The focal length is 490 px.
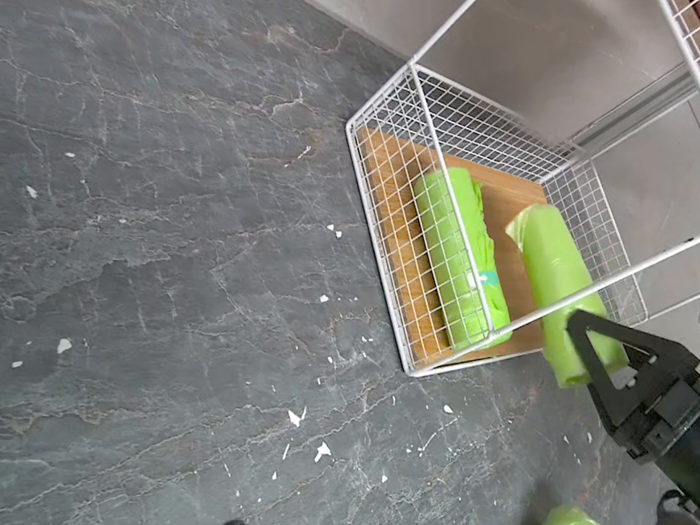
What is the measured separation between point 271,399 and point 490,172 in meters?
0.344

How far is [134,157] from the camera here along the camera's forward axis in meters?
0.296

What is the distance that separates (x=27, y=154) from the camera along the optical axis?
0.873ft

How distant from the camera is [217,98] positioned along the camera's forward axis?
346 mm

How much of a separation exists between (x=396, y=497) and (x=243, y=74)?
28.7cm

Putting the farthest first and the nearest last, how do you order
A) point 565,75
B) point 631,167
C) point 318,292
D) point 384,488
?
1. point 631,167
2. point 565,75
3. point 318,292
4. point 384,488

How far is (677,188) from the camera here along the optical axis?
625mm

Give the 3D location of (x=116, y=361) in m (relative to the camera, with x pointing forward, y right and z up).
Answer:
(0.249, -0.101, -0.043)

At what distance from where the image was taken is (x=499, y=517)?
13.44 inches

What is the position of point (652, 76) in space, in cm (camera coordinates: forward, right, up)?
(62.6, 43.4, 25.2)

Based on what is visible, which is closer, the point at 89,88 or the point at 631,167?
the point at 89,88

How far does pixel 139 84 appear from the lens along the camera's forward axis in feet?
1.038

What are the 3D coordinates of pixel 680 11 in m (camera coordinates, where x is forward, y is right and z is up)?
(0.210, 0.161, 0.115)

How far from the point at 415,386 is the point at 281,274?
0.120 m

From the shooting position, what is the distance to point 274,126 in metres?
0.366

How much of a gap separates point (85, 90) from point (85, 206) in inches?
2.58

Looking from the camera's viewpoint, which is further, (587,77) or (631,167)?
(631,167)

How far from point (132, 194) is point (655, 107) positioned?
69.9 centimetres

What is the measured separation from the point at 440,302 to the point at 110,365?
0.670 ft

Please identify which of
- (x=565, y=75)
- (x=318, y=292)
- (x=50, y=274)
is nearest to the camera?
(x=50, y=274)

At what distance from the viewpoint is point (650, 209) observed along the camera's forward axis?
65.4 centimetres

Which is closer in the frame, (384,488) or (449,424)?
(384,488)

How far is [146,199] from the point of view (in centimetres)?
28.9
